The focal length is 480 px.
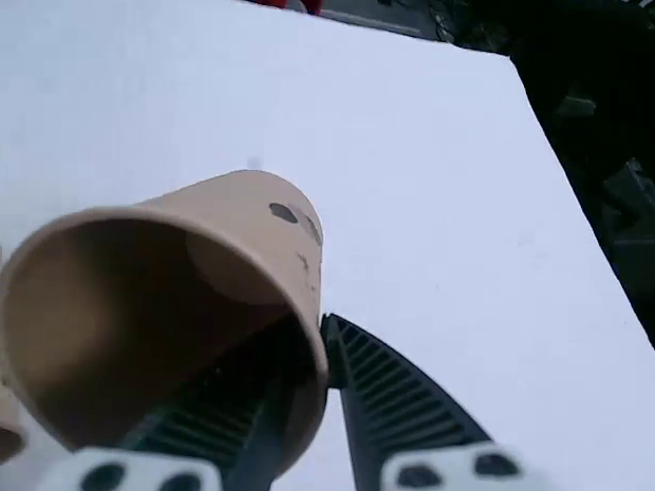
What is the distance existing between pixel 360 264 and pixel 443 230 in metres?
0.078

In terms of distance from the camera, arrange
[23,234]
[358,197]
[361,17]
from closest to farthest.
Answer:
[23,234], [358,197], [361,17]

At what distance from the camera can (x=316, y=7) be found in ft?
4.627

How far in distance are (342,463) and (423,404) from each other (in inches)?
6.85

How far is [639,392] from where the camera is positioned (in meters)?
0.350

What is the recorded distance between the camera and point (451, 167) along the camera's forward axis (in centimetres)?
38.5

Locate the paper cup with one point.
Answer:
(174, 299)

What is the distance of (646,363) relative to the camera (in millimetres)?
368

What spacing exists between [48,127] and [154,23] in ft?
0.375

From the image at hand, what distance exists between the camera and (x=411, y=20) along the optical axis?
1.842 metres

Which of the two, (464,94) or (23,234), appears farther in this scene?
(464,94)

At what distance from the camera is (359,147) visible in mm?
358

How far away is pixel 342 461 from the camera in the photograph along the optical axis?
0.819 feet

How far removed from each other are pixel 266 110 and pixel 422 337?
0.190 m

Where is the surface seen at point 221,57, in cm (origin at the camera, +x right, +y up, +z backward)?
(-7.6, 13.5, -34.7)

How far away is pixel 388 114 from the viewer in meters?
0.386

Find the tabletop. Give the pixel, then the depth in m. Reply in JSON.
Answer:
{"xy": [416, 151], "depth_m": 0.379}

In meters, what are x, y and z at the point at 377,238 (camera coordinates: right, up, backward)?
(0.034, 0.005, -0.324)
